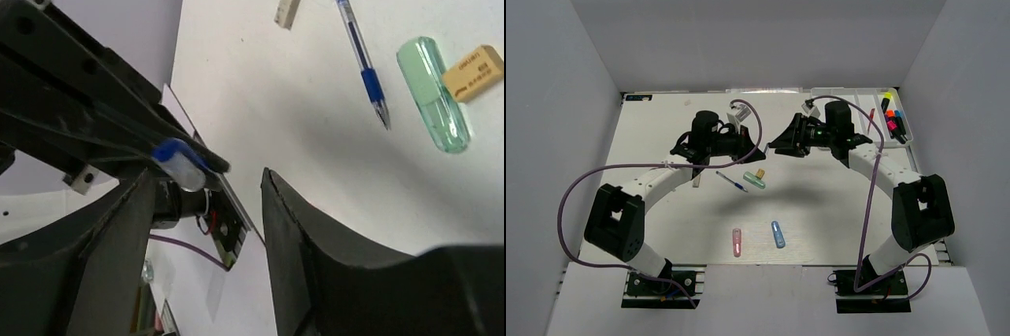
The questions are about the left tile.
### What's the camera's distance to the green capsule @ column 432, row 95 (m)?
0.264 m.

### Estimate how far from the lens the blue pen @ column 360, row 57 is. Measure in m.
0.331 m.

